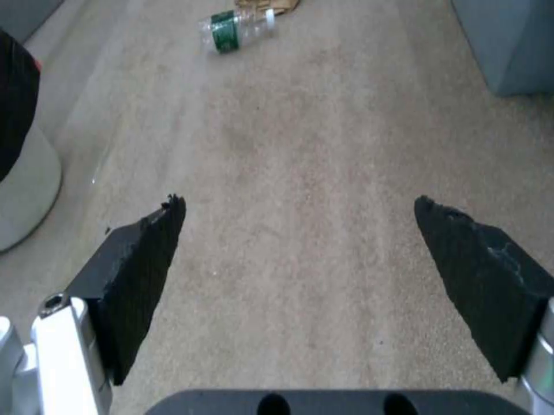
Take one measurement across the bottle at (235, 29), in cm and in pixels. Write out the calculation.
True span ≈ 17.5 cm
Endpoints: (200, 38), (274, 19)
Span in the image = √((274 - 200)² + (38 - 19)²) = 76 px
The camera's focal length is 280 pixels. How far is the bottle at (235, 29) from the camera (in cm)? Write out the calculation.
Distance from the camera = focal length × true span / span in the image = 280 × 17.5 / 76 = 64.5 cm
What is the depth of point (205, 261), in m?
0.428
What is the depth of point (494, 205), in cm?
38.4
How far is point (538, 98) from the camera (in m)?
0.448
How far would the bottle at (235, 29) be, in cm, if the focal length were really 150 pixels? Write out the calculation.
Distance from the camera = focal length × true span / span in the image = 150 × 17.5 / 76 = 34.5 cm
